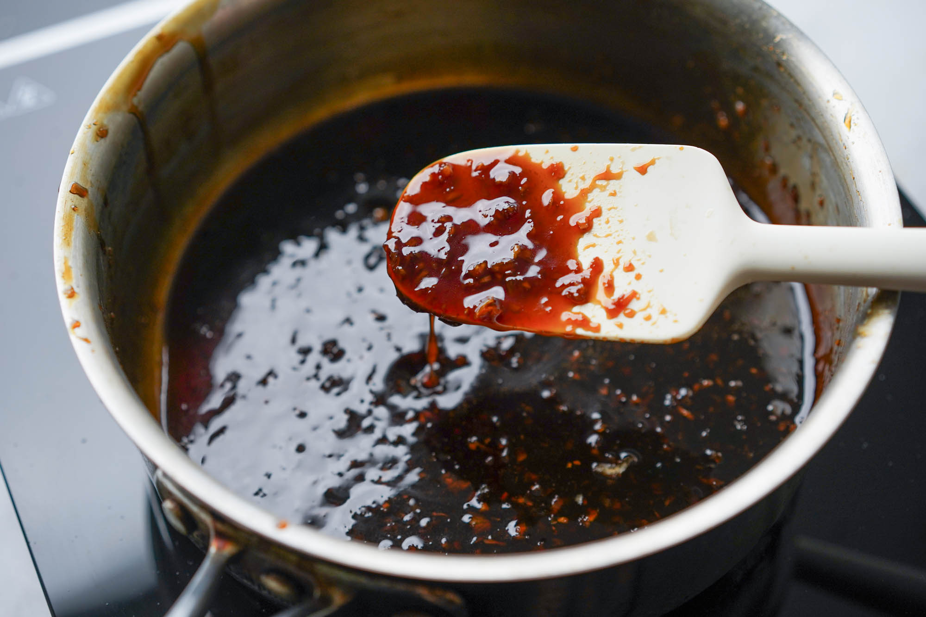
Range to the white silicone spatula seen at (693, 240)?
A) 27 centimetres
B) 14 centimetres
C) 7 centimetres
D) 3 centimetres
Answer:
A)
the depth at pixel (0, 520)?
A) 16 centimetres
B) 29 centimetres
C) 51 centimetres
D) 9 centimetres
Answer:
B)
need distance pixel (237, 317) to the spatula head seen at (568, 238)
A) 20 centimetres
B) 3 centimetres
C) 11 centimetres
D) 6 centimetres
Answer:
C)
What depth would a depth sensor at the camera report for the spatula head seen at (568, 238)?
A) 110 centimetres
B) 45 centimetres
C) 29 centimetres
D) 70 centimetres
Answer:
C)
